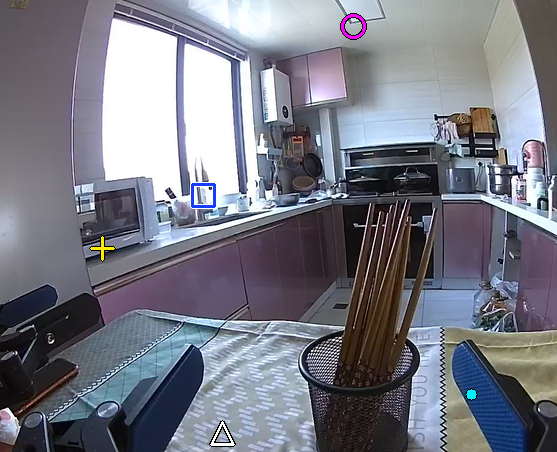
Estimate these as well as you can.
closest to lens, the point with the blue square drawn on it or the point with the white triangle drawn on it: the point with the white triangle drawn on it
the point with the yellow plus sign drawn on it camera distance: 95.1 centimetres
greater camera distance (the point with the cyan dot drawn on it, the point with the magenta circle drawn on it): the point with the magenta circle drawn on it
